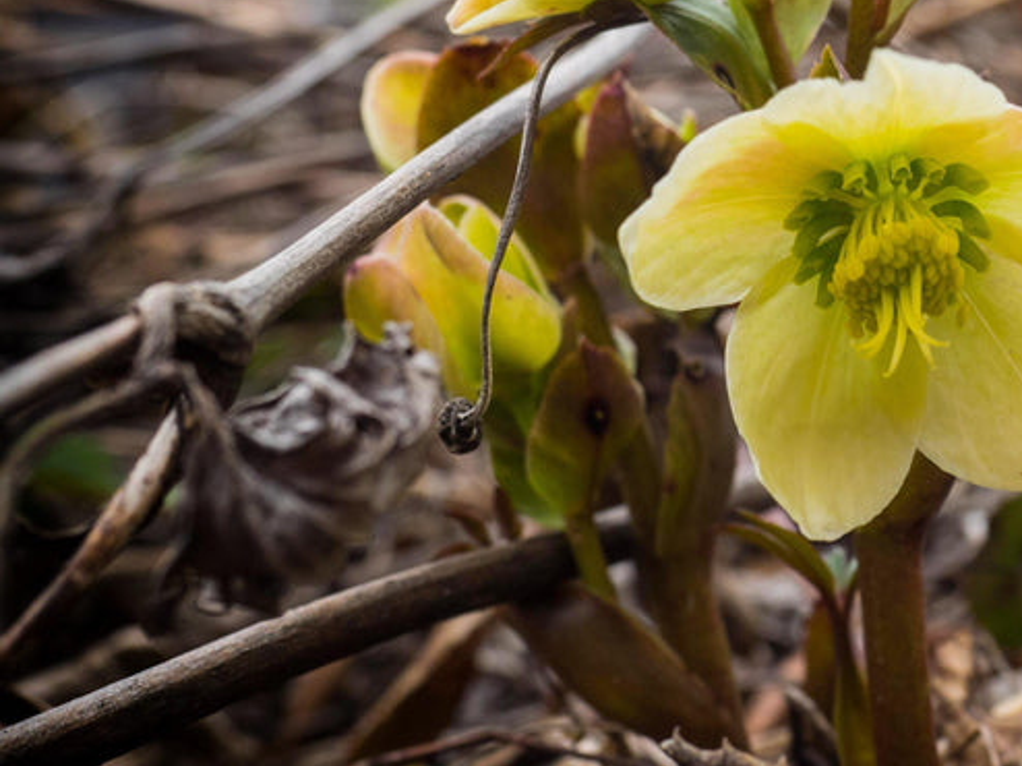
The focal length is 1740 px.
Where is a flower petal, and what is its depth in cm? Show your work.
Location: (820, 408)
Edge pixels: (764, 282), (872, 518)
Size in pixels = √((872 - 764)² + (518 - 282)²) = 260 px
Real size ≈ 2.9 cm
Distance from the camera = focal length × real size / size in pixels = 1740 × 2.9 / 260 = 19.4 cm
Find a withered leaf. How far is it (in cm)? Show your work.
Location: (303, 468)
Edge pixels: (168, 588), (433, 357)
Size in pixels = √((433 - 168)² + (588 - 357)²) = 352 px
Real size ≈ 4.0 cm
Distance from the camera = focal length × real size / size in pixels = 1740 × 4.0 / 352 = 19.8 cm
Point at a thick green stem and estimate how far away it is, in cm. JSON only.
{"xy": [905, 682], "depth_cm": 20.5}
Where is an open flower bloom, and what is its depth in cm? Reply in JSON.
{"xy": [903, 282], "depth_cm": 20.2}
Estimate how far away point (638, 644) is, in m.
0.212
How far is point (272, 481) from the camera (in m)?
0.198
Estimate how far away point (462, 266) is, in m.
0.207
